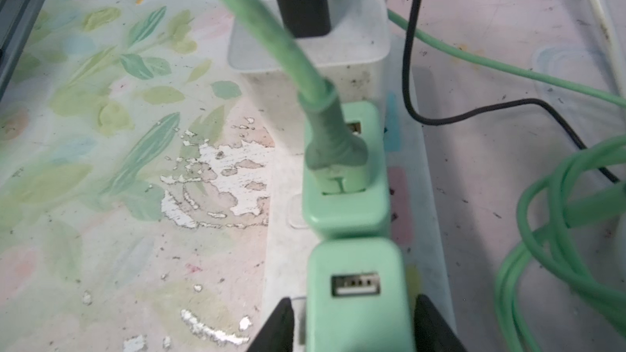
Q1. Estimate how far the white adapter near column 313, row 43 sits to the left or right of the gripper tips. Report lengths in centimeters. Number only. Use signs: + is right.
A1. -1.0

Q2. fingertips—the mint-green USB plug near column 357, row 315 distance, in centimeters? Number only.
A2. 3.4

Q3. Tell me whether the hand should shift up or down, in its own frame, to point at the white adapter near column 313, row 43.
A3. up

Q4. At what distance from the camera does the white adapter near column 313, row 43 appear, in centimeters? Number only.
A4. 8.5

